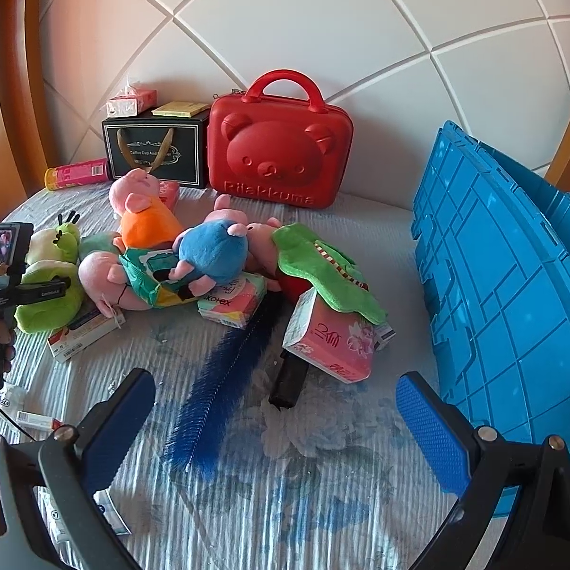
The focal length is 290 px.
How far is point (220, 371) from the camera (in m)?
0.37
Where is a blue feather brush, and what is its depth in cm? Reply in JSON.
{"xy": [226, 370], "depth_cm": 36.8}
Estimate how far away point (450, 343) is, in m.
0.32
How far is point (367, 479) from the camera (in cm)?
31.0
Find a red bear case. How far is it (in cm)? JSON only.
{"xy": [278, 143], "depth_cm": 51.7}
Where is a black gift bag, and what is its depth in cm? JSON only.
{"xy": [153, 151], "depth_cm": 59.9}
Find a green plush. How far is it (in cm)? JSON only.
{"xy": [321, 266], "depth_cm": 38.4}
